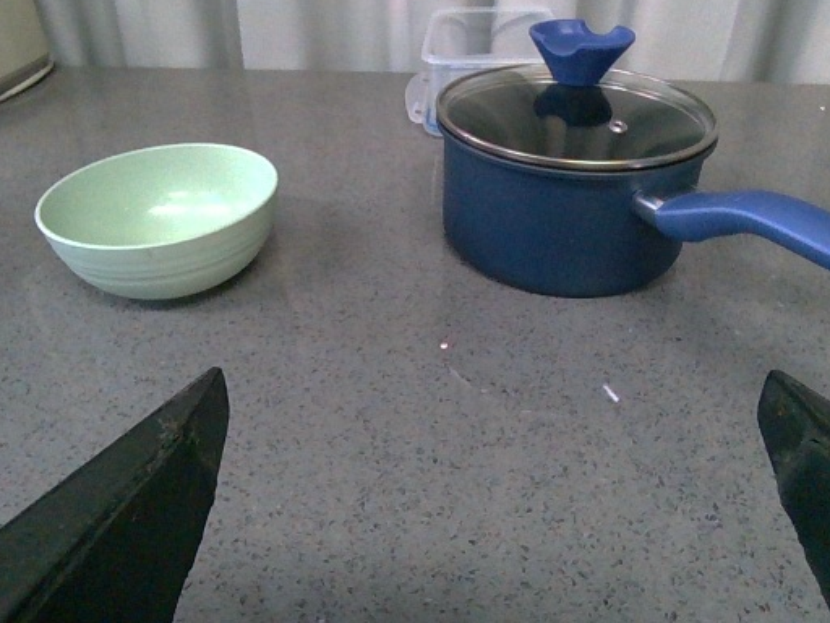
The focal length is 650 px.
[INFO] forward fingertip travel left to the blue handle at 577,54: 29.5 centimeters.
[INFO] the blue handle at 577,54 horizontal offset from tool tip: 7.6 centimeters right.
